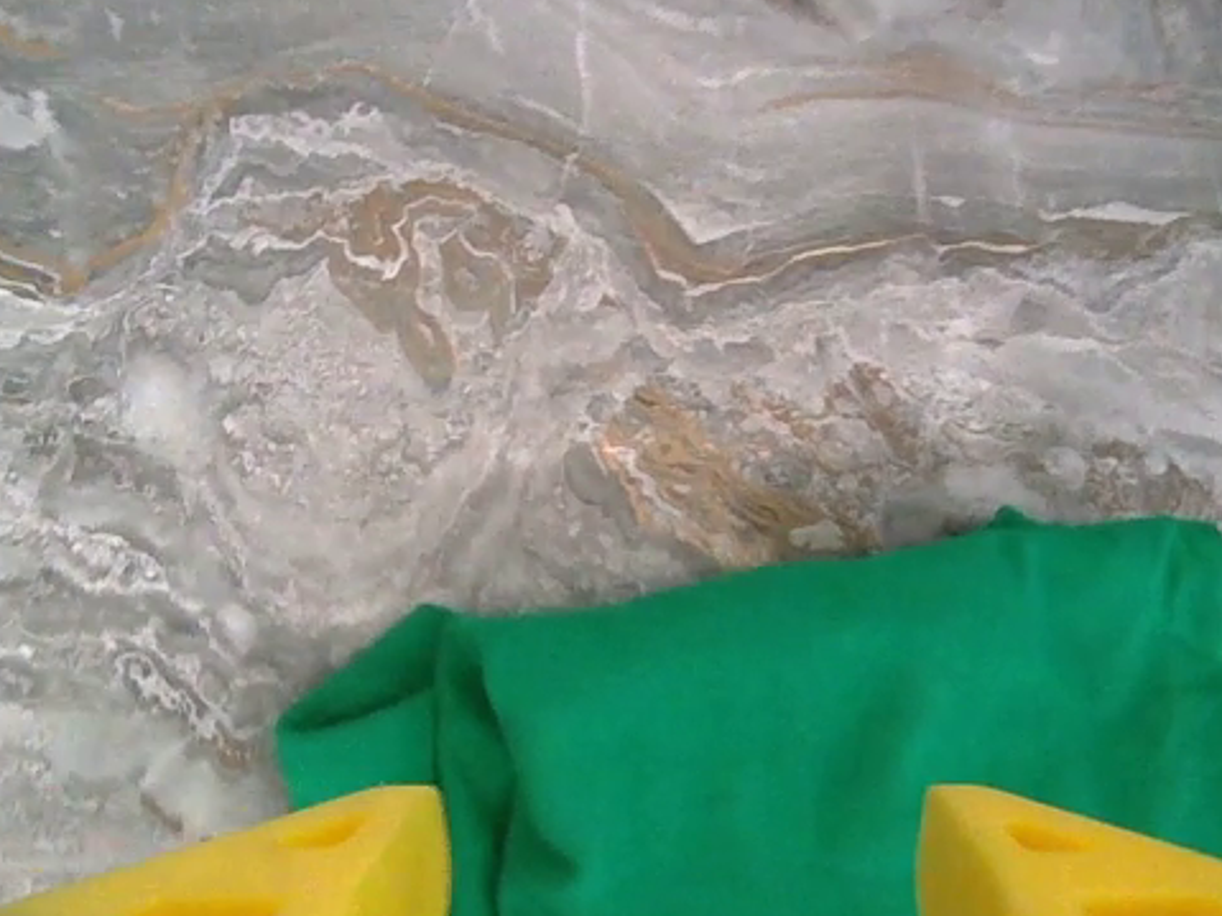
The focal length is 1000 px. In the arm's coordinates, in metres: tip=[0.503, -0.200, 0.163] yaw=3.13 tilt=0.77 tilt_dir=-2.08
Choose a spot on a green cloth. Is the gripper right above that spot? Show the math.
Green cloth: pixel (861, 820)
Going straight down, the gripper lands at: (434, 756)
Gap right in the picture ≈ 0.090 m
Gap up in the picture ≈ -0.014 m
Picture right, in the arm's axes = (cos(yaw), sin(yaw)) = (cos(3.13), sin(3.13)) = (-1.000, 0.012)
Picture up, in the arm's axes = (-sin(yaw), cos(yaw)) = (-0.012, -1.000)
Move = gap right × picture right + gap up × picture up = 0.090 × (-1.000, 0.012) + (-0.014) × (-0.012, -1.000) = (-0.090, 0.015) m
New position = tip + move = (0.503, -0.200) + (-0.090, 0.015) = (0.413, -0.185) m
Length of the move = √((-0.090)² + 0.015²) = 0.091 m
Lined up (within 0.02 m)? 0.091 ≥ 0.02, so no
